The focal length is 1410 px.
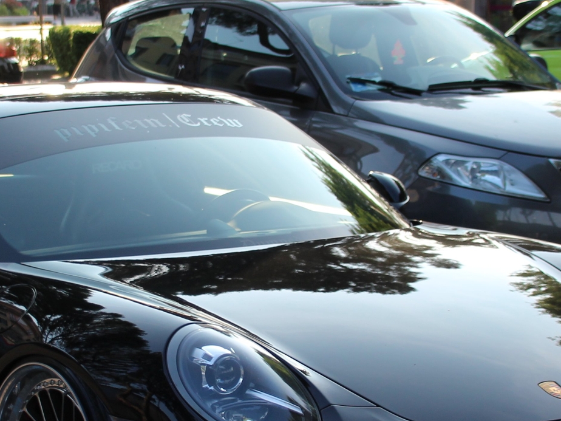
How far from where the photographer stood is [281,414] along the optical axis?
3025 mm

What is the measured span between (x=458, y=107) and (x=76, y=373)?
14.0 feet

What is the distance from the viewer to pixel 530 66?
814 centimetres

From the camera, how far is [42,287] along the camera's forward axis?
354 centimetres

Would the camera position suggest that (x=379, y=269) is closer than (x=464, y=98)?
Yes

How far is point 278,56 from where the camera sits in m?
7.71

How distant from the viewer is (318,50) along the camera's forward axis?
7.58 metres

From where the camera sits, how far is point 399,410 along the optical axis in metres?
3.04

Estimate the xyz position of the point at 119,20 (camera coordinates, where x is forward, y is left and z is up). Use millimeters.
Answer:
(8839, 1008, 1185)

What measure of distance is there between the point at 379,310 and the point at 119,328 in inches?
26.0

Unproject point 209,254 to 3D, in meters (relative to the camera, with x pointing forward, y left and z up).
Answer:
(3.86, 0.19, -0.12)

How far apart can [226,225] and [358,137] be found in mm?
3035

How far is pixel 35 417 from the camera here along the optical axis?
343 centimetres

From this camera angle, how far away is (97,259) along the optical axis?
377 centimetres

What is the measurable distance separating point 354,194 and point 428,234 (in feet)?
1.05

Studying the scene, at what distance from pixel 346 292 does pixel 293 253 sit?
0.35 meters

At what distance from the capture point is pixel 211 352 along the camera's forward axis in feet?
10.4

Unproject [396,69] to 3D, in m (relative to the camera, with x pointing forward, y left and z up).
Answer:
(7.62, -0.62, 0.75)

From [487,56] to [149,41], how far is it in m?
2.04

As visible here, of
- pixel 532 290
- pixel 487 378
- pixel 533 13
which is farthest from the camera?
pixel 533 13

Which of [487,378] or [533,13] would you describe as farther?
[533,13]

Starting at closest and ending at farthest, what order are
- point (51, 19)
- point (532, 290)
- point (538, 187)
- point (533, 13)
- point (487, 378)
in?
point (487, 378), point (532, 290), point (538, 187), point (533, 13), point (51, 19)

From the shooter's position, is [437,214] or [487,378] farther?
[437,214]
